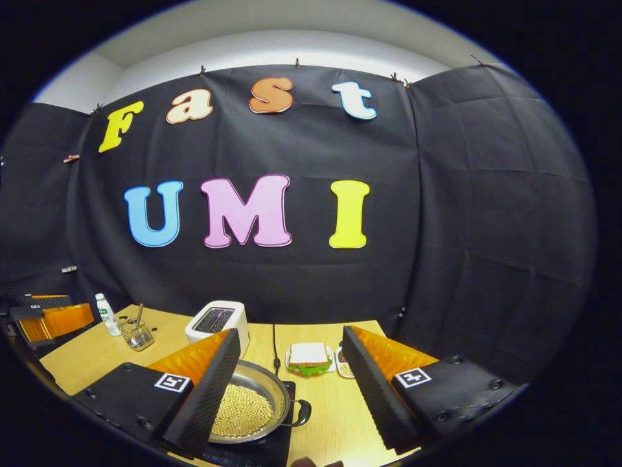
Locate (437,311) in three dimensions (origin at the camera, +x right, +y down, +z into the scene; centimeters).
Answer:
(62.6, 41.4, 82.0)

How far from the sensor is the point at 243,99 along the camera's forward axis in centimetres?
77.4

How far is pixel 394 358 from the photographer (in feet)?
0.293

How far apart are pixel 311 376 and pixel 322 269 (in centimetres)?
52.4

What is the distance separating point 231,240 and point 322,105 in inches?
32.96

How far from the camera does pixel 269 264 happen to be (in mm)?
866

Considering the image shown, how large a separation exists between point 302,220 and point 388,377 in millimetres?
811

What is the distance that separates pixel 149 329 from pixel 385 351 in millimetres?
936

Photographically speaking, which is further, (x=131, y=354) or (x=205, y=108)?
(x=205, y=108)

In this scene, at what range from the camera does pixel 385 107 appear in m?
0.890

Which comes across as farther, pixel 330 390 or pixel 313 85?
pixel 313 85

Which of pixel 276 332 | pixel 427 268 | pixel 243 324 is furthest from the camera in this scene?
pixel 427 268

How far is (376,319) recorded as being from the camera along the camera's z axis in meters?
0.966

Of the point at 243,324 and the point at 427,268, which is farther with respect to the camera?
the point at 427,268

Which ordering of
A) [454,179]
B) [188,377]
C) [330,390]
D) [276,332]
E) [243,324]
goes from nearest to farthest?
[188,377]
[330,390]
[243,324]
[276,332]
[454,179]

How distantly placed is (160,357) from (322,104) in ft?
4.475

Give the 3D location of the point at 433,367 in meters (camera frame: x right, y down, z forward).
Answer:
(0.059, 0.068, 0.065)

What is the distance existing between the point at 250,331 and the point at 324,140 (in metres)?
0.945

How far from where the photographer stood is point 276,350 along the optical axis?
0.572 m

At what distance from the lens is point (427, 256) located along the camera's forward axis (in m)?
0.907

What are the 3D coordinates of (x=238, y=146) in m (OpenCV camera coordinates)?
(-0.299, -0.429, 0.798)

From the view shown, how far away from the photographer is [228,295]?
855 millimetres

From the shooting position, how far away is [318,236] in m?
0.881
